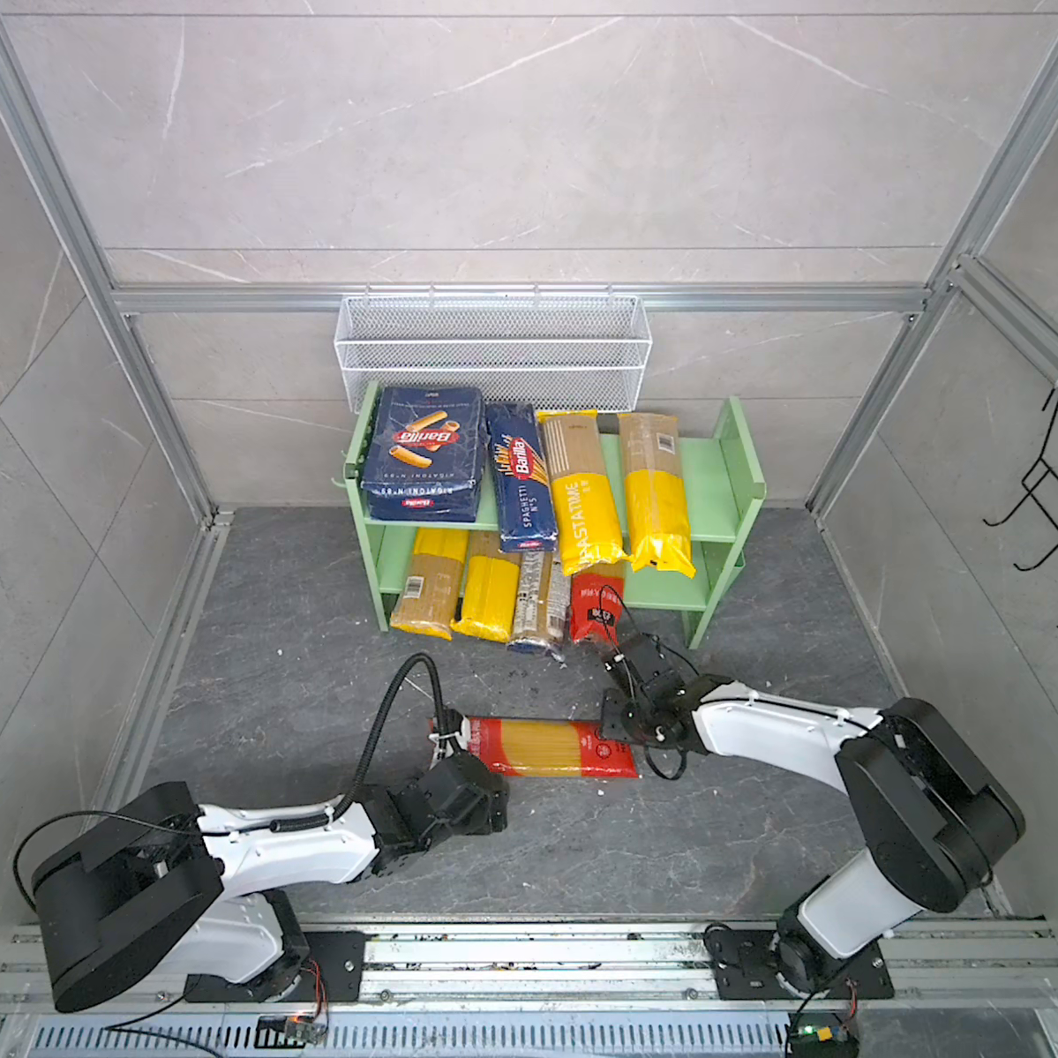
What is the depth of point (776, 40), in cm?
72.3
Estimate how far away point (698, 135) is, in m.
0.783
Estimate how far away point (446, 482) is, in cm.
77.9
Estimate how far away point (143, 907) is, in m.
0.427
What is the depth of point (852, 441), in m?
1.118
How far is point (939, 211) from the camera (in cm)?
85.9
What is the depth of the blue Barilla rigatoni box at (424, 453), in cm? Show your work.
True span ≈ 15.4 cm
Opposite edges: (363, 453), (484, 453)
Span in the image = 484 - 363 = 121 px
Focal length ≈ 640 px
Depth = focal length × true span / span in the image = 640 × 15.4 / 121 = 81.5 cm
